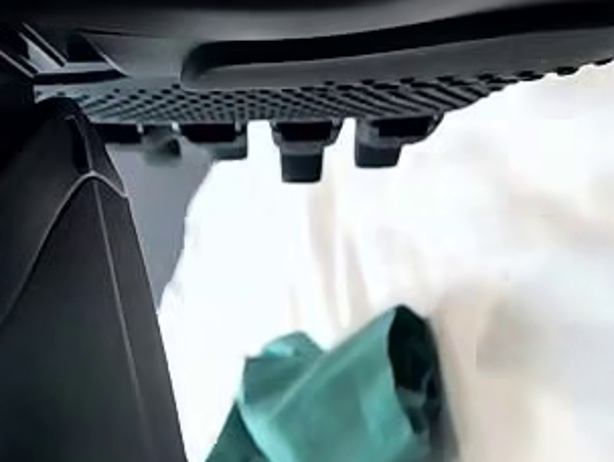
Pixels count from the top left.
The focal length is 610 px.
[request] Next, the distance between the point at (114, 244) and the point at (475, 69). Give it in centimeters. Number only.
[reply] 5.0
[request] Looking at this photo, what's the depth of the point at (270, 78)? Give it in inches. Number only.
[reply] 3.0
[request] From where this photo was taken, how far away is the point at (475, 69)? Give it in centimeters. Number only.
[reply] 8.0
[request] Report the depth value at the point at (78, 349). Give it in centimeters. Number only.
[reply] 6.3
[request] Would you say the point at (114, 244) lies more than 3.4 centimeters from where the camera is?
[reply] yes
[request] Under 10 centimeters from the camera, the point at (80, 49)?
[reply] yes
